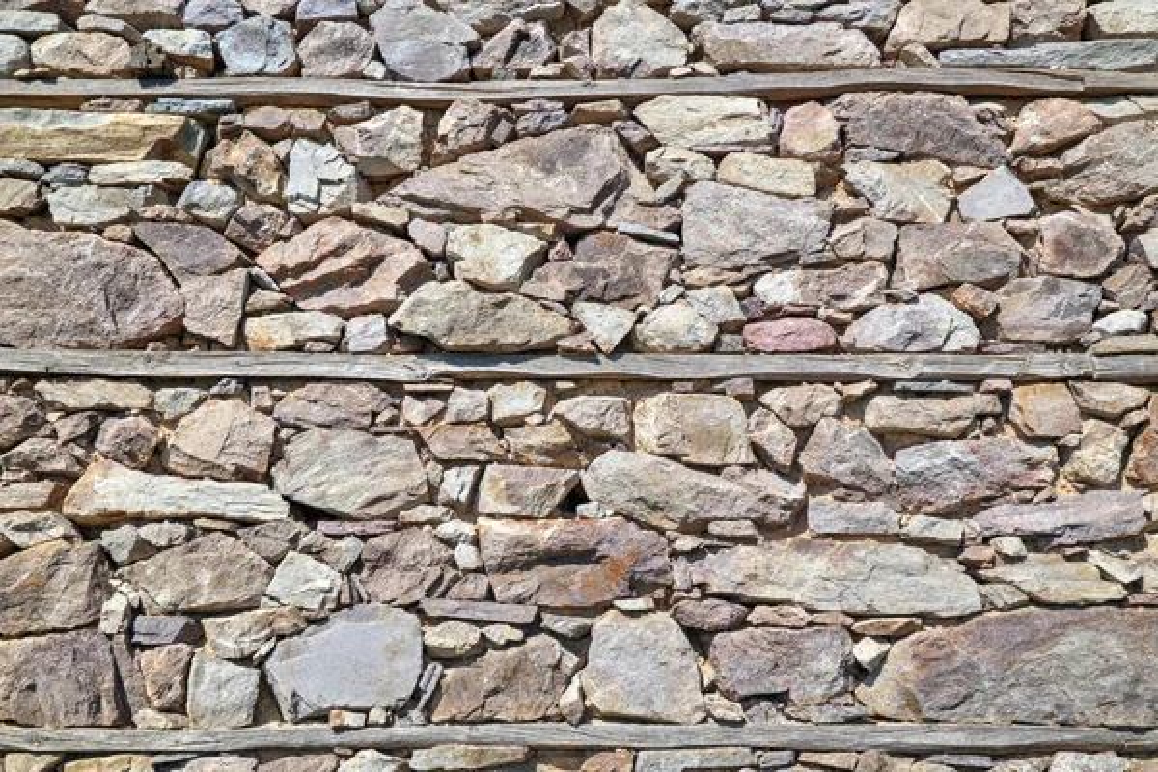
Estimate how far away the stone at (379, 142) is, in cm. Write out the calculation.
Opposite edges: (333, 138), (426, 138)
Actual size: about 30.2 cm
Size in pixels = 426 - 333 = 93 px
Focal length: about 900 px
Distance = focal length * actual size / size in pixels = 900 * 30.2 / 93 = 292.3 cm
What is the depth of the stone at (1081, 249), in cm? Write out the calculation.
Opposite edges: (1037, 244), (1125, 245)
Actual size: about 28.4 cm
Size in pixels = sqrt((1125 - 1037)^2 + (245 - 244)^2) = 88 px
Distance = focal length * actual size / size in pixels = 900 * 28.4 / 88 = 290.5 cm
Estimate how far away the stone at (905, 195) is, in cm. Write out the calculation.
Opposite edges: (849, 188), (949, 186)
Actual size: about 32.8 cm
Size in pixels = sqrt((949 - 849)^2 + (188 - 186)^2) = 100 px
Distance = focal length * actual size / size in pixels = 900 * 32.8 / 100 = 295.2 cm
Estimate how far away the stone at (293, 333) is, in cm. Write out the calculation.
Opposite edges: (242, 333), (343, 328)
Actual size: about 32.1 cm
Size in pixels = sqrt((343 - 242)^2 + (333 - 328)^2) = 101 px
Distance = focal length * actual size / size in pixels = 900 * 32.1 / 101 = 286.0 cm
